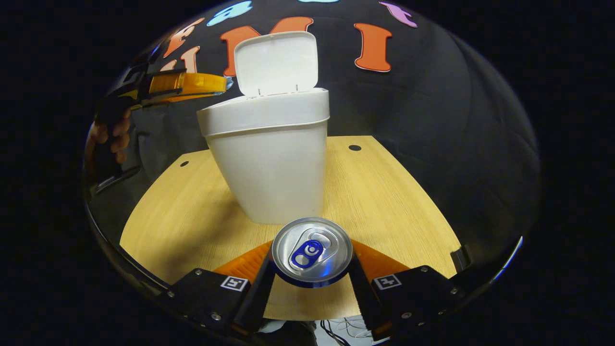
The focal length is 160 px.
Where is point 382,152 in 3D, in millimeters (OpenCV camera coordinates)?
(291, -111, 557)

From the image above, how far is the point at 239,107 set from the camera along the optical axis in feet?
0.50

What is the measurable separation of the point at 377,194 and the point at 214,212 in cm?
43.8

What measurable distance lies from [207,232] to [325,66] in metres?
0.69

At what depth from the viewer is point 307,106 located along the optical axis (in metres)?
0.16

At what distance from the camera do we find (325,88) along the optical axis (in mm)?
492

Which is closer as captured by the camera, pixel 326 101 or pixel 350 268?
pixel 350 268

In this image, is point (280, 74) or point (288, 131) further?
point (280, 74)

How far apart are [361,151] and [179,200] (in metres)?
0.70

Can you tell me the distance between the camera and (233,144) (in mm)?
191

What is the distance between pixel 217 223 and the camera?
1.055ft

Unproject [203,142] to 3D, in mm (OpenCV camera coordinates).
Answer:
(-555, -209, 658)

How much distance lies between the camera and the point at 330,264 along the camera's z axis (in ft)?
0.34

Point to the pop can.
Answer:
(311, 251)

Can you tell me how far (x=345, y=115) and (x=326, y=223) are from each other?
58.9 centimetres

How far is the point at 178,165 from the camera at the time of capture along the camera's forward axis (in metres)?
0.59

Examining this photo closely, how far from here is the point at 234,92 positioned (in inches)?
19.13

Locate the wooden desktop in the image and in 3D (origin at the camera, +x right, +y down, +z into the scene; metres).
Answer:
(384,191), at (0.203, 0.045, 0.379)

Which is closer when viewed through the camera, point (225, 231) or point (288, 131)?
point (288, 131)
